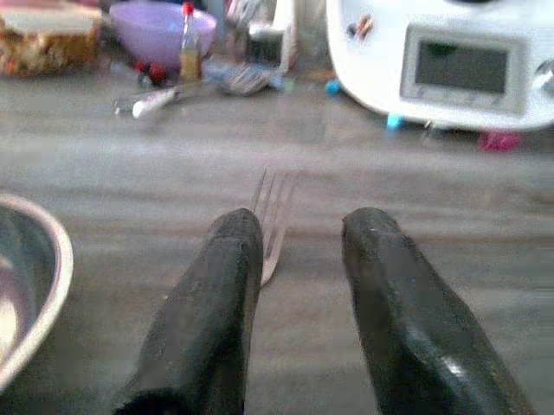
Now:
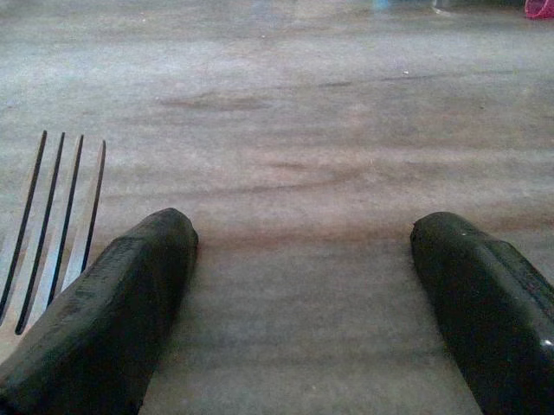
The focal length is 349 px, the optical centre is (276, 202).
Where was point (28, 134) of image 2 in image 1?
[217, 178]
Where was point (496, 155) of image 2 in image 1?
[462, 207]
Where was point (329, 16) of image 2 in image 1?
[360, 138]
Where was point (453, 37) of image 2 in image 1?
[433, 154]
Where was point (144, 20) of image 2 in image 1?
[253, 130]
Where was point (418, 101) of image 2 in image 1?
[418, 182]
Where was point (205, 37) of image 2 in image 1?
[292, 142]
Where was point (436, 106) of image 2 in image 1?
[429, 185]
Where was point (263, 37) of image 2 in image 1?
[325, 145]
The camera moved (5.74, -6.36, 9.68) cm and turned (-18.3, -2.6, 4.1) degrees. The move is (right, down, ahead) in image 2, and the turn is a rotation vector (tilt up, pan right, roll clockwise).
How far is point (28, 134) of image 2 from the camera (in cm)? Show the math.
Same point in image 1: (217, 178)
Lens distortion: small
With the camera's turn undone = (217, 178) rotated by (18.3, 2.6, -4.1) degrees = (224, 64)
Disparity in x = 224 − 28 = 196 px
Pixels from centre = 224 − 276 = -52 px
Depth = (focal length × move right − pixels from centre × move ahead) ÷ disparity = (349 × 5.74 − (-52) × 9.68) ÷ 196 = (2003.26 − (-503.36)) ÷ 196 = 2506.62 ÷ 196 = 12.8 cm
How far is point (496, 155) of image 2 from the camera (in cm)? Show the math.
Same point in image 1: (462, 207)
Lens distortion: small
With the camera's turn undone = (462, 207) rotated by (18.3, 2.6, -4.1) degrees = (490, 75)
Disparity in y = 75 − 155 = -80 px
Pixels from centre = 75 − 202 = -127 px
Depth = (focal length × move down − pixels from centre × move ahead) ÷ disparity = (349 × (-6.36) − (-127) × 9.68) ÷ (-80) = (-2219.64 − (-1229.36)) ÷ (-80) = -990.28 ÷ (-80) = 12.4 cm
